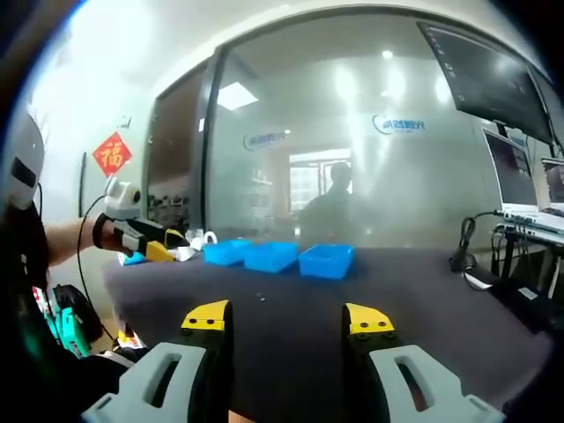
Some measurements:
the surface at (185, 190) depth value (cm) = 116.2
depth at the surface at (290, 97) (cm) = 80.6
depth separation the surface at (416, 233) to the surface at (290, 203) (cm) = 20.5
more remote of the surface at (227, 120) and the surface at (379, 223) = surface at (227, 120)
depth of the surface at (345, 68) (cm) = 68.4
distance from the surface at (379, 223) to the surface at (227, 120) (cm) = 98.9
Euclidean the surface at (416, 233)–the surface at (290, 97) (cm) = 86.4
range the surface at (345, 68) to the surface at (290, 203) (cm) = 75.1
